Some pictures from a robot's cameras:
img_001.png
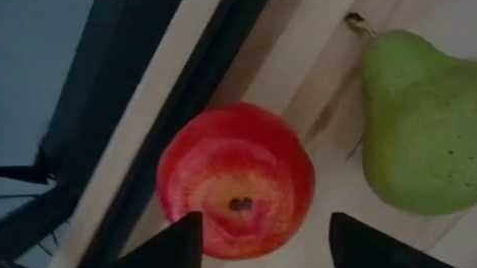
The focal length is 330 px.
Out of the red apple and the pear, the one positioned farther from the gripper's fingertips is the pear.
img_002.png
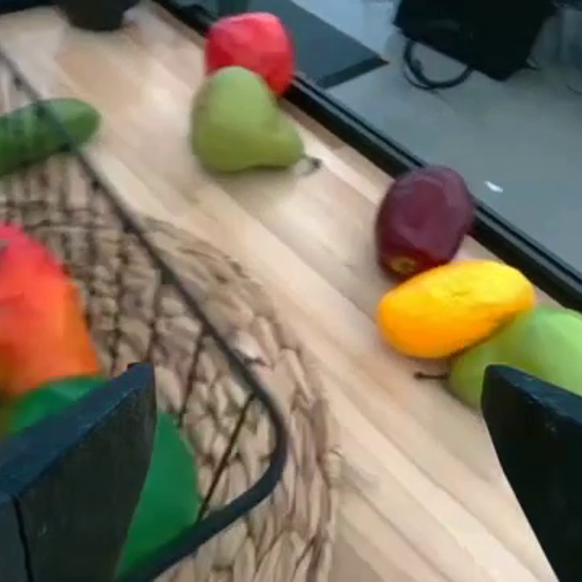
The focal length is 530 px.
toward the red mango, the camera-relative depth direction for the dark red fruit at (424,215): closer
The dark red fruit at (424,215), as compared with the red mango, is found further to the right in the image.
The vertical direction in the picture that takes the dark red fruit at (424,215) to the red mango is down.
